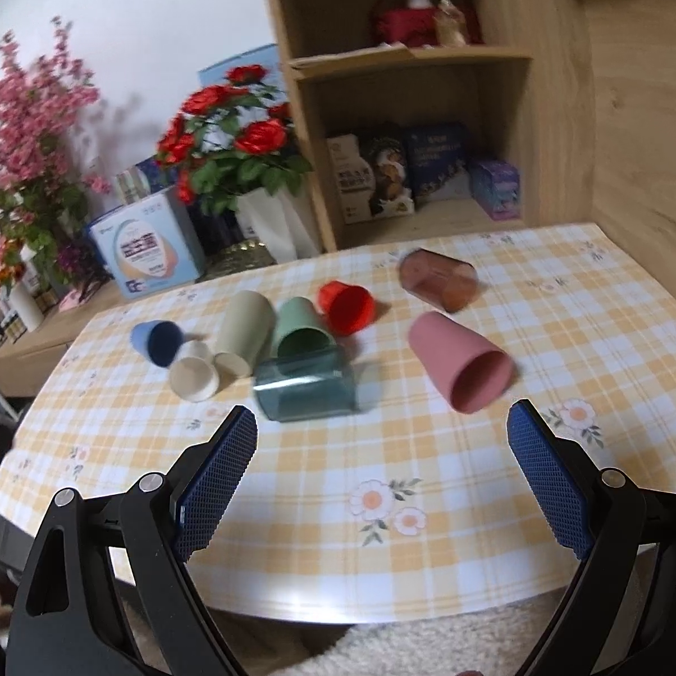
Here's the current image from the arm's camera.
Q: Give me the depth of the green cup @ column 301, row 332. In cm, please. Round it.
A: Around 40 centimeters
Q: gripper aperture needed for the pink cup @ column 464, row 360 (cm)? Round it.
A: Around 6 centimeters
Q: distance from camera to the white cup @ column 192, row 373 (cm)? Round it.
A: Around 39 centimeters
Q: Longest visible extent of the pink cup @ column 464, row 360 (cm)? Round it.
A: Around 12 centimeters
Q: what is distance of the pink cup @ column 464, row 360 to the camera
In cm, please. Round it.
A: Around 29 centimeters
